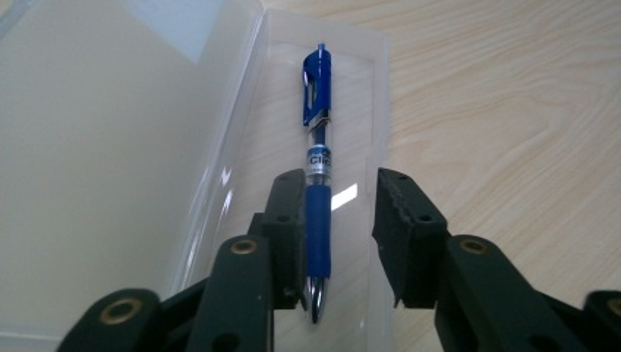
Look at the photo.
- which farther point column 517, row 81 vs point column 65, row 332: point column 517, row 81
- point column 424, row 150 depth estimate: 17.2 cm
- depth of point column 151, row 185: 13.8 cm
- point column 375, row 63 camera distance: 19.7 cm
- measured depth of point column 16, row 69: 14.6 cm
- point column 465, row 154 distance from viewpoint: 17.5 cm
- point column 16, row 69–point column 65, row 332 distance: 12.0 cm
